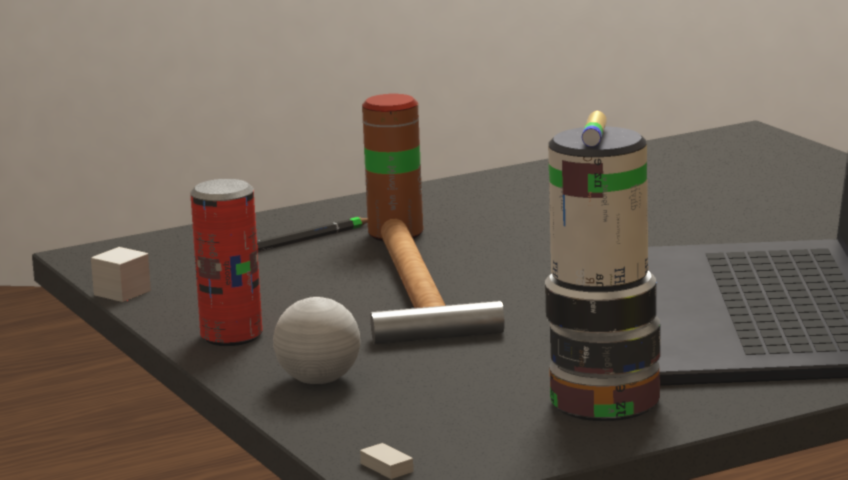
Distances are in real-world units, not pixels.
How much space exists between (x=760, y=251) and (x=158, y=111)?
2906 millimetres

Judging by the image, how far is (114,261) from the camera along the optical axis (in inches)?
85.41

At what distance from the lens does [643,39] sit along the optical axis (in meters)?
4.742

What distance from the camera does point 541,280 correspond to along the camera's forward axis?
2.186 metres

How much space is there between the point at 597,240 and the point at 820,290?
0.351m

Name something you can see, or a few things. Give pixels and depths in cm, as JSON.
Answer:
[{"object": "pencil", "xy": [310, 233], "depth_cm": 232.5}, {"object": "block", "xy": [386, 461], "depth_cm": 177.3}]

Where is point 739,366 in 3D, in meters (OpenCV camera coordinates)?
(0.250, 0.100, 1.927)

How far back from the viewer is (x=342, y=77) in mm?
4875

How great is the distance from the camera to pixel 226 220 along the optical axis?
2.016 meters

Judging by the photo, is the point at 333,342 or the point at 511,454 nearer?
the point at 511,454

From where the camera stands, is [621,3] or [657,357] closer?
[657,357]

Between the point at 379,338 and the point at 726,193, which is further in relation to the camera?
the point at 726,193

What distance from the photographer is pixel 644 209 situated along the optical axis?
1828mm

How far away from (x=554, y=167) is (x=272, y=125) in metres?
3.145

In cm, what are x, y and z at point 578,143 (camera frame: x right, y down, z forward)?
(11.5, -7.2, 181.4)

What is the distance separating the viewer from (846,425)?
187.9cm

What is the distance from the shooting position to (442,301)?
81.81 inches

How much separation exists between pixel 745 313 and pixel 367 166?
0.434 m
